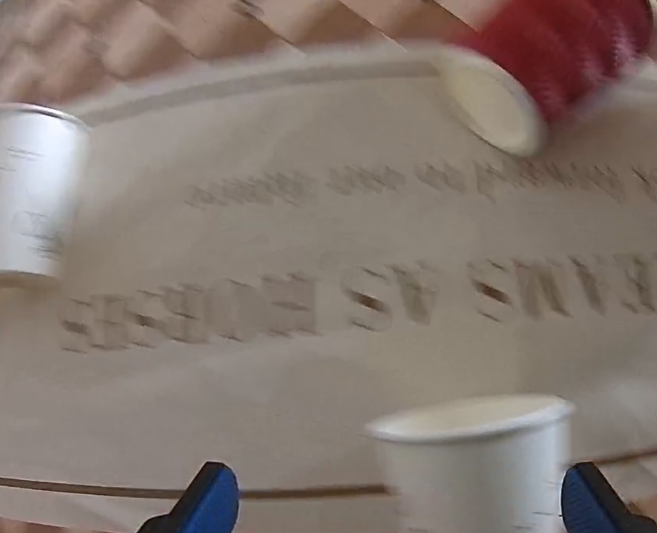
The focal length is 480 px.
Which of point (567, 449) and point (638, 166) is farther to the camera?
point (638, 166)

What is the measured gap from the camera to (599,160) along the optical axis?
25.1cm

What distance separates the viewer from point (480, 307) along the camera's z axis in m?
0.233

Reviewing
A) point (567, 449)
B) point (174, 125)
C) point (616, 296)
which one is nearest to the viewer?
point (567, 449)

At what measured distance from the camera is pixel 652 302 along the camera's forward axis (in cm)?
22.2

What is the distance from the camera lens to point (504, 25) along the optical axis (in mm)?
211

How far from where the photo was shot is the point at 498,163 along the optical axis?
0.842 feet

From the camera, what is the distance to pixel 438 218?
0.250 meters

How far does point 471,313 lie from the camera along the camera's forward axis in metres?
0.232

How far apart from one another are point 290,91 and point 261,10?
0.090 meters

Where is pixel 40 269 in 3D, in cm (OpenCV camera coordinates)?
(-16.0, -0.4, 23.2)

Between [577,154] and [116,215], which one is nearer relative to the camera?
[577,154]

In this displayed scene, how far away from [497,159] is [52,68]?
0.359 metres

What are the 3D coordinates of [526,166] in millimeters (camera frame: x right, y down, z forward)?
(111, -61, 254)

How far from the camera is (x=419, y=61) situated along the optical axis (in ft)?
0.937

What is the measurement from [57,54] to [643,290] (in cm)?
47.2

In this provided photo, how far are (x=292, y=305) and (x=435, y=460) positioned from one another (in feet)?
0.391

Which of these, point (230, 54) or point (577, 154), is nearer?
point (577, 154)

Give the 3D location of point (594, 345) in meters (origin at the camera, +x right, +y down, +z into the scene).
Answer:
(0.138, 0.038, 0.219)

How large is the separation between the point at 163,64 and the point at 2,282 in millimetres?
182

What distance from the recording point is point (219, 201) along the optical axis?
10.59 inches

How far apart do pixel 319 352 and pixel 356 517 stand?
0.084 meters

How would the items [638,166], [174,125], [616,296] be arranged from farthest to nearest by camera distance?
[174,125] > [638,166] > [616,296]
